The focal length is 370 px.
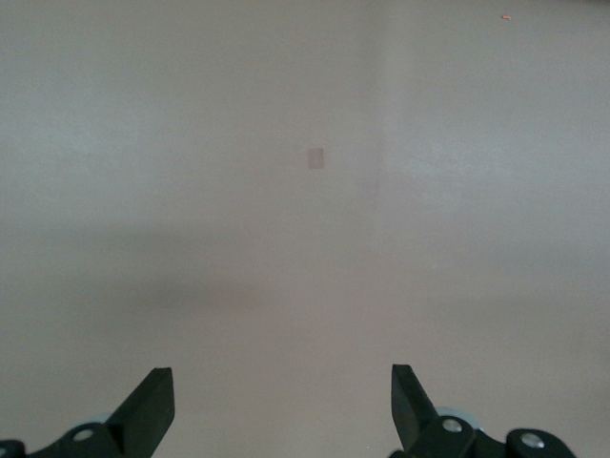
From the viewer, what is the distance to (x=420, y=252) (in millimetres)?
564

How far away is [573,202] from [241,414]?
61.5 cm

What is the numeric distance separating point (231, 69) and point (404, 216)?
33.0 cm

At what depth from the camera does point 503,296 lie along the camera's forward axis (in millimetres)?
576

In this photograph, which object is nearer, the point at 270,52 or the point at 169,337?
the point at 270,52

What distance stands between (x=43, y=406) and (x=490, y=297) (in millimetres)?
727

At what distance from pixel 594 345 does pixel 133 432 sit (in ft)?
2.327

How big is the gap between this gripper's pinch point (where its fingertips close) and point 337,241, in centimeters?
40.1

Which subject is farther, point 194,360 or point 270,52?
point 194,360

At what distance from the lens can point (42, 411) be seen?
582 millimetres

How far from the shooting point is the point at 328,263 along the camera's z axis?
0.563m

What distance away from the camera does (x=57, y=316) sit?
564 millimetres

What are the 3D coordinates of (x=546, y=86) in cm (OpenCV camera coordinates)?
(35.0, -21.5, 53.7)

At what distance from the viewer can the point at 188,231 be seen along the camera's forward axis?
21.73 inches

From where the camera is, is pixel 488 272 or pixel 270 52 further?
pixel 488 272

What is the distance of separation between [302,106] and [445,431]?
495mm

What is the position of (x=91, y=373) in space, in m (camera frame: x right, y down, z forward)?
(-0.340, 0.221, 0.576)

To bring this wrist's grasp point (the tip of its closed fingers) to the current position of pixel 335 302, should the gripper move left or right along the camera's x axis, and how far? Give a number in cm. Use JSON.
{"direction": "right", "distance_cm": 5.4}

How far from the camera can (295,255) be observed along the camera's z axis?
560 mm

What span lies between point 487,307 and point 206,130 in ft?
1.664

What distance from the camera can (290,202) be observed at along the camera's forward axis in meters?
0.550

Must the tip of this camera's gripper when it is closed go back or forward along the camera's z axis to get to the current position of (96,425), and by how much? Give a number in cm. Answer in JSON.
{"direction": "back", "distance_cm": 5.3}

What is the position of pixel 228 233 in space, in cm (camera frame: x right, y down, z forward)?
(-11.9, 0.0, 55.4)

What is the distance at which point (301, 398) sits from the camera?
1.937ft

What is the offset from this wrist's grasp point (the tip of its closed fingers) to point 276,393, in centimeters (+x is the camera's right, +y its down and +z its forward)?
(-3.9, 19.4, 42.4)
